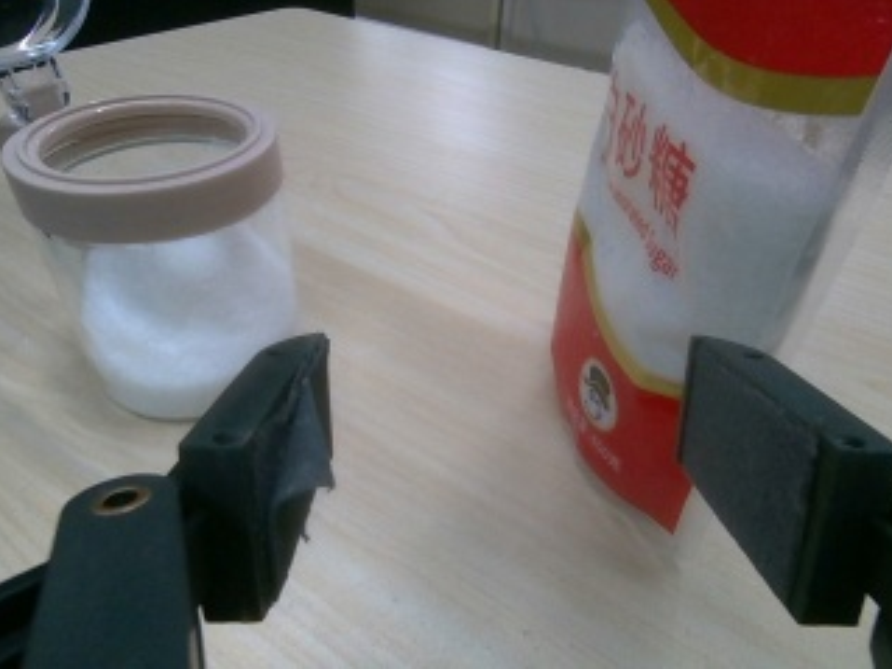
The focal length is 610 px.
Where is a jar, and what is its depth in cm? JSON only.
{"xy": [157, 261], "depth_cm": 18.1}
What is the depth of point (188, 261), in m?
0.184
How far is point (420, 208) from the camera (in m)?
0.355
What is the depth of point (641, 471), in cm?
18.3
